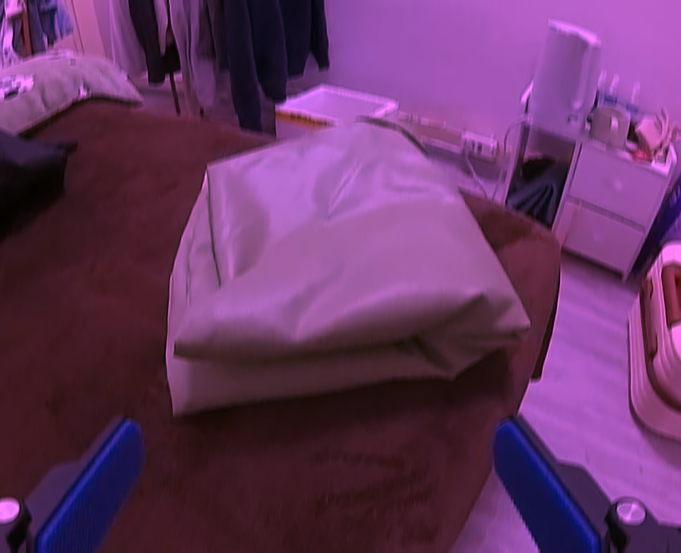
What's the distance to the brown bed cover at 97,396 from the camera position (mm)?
331 millimeters, roughly.

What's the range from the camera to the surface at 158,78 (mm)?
Roughly 1304 millimeters from the viewpoint.

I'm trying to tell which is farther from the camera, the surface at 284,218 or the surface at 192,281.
Probably the surface at 284,218.

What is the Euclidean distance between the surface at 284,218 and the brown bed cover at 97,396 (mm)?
They're about 236 millimeters apart.

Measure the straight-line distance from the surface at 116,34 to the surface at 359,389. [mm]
About 1578 millimeters.

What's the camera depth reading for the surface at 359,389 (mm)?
It's about 332 millimeters away.

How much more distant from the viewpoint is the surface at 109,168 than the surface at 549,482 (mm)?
The surface at 109,168 sits 546 millimeters further back.

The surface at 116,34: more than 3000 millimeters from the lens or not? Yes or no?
no

